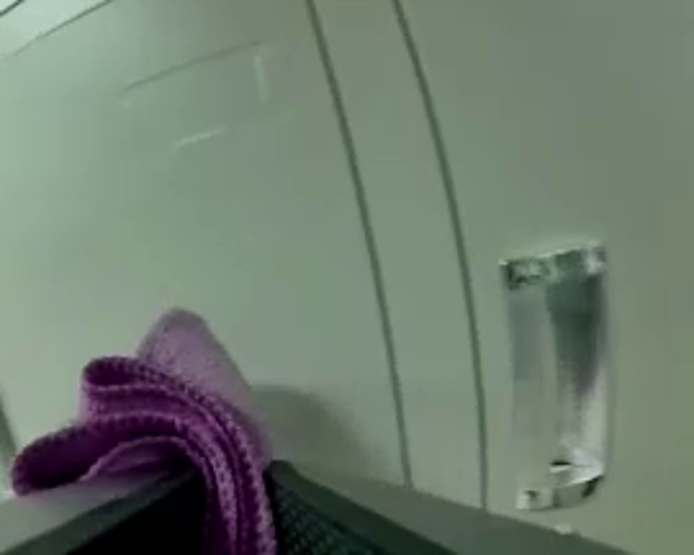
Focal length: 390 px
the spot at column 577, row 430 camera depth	5.7 in.
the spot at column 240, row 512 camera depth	3.5 in.
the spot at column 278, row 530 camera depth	3.7 in.
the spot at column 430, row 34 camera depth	5.1 in.
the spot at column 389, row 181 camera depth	5.4 in.
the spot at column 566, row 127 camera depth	5.2 in.
